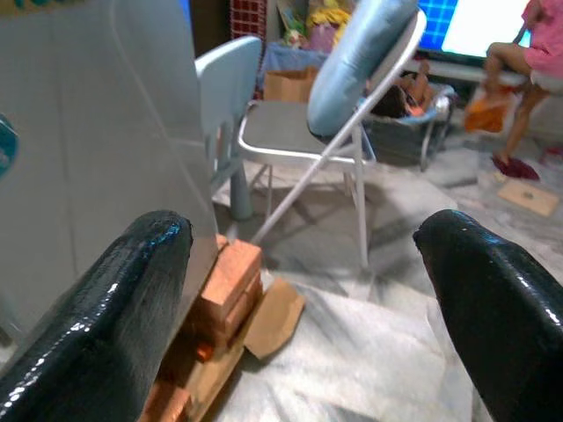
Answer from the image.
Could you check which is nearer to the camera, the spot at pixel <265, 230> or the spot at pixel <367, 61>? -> the spot at pixel <367, 61>
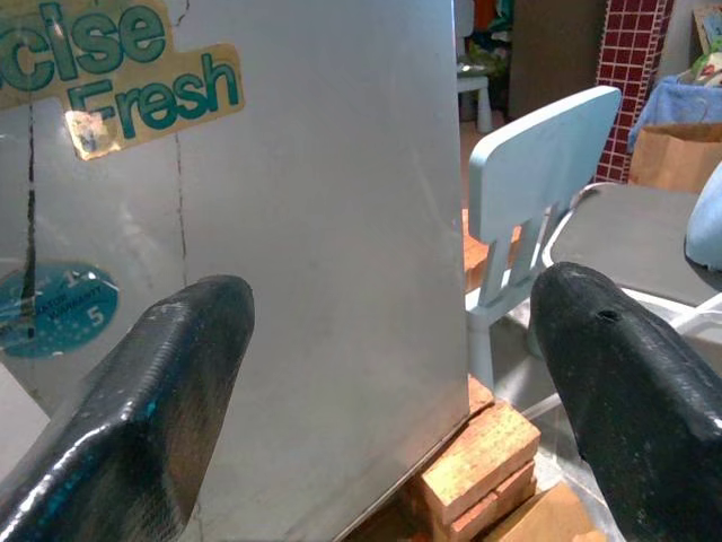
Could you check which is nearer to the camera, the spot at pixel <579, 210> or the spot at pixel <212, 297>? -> the spot at pixel <212, 297>
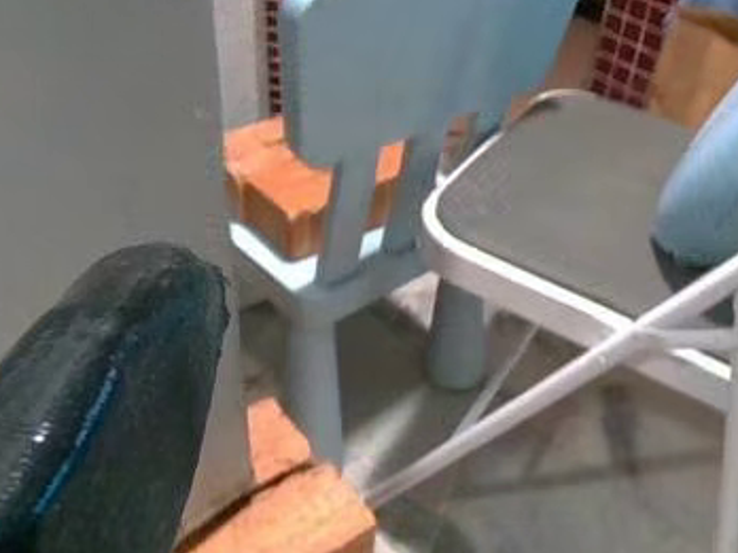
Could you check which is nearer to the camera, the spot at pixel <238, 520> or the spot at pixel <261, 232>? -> the spot at pixel <238, 520>
